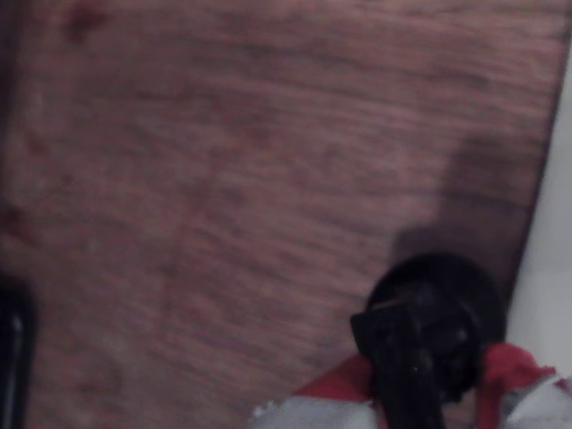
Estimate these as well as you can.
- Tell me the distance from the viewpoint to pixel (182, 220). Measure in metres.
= 0.152
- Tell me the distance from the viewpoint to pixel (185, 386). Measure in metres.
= 0.150
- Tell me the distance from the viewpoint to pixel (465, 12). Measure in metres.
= 0.134
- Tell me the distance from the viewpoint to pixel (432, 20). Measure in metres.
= 0.136
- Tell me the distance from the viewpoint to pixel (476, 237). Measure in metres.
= 0.130
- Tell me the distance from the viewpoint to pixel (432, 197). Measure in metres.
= 0.134
